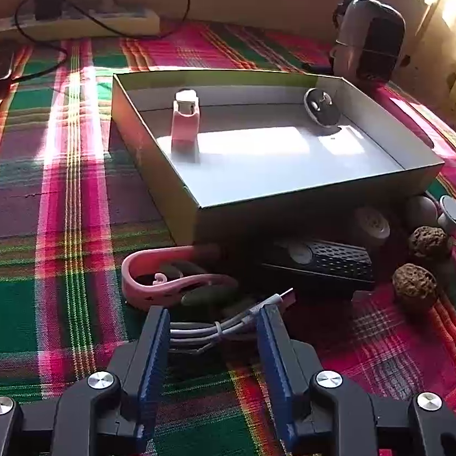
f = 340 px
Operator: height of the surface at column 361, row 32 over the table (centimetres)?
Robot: 8.3
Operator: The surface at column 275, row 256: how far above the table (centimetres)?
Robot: 2.1
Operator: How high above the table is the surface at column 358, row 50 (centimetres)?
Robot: 5.8
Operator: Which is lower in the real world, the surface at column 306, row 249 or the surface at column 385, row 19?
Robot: surface at column 306, row 249
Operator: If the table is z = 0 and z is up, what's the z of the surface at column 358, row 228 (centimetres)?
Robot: 1.7
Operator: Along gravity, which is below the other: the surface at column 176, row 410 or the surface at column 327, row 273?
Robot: surface at column 176, row 410
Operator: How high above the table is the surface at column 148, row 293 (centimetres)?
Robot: 1.5
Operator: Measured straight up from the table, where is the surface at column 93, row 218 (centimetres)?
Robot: 0.0
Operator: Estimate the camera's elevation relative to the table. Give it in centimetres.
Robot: 13.3
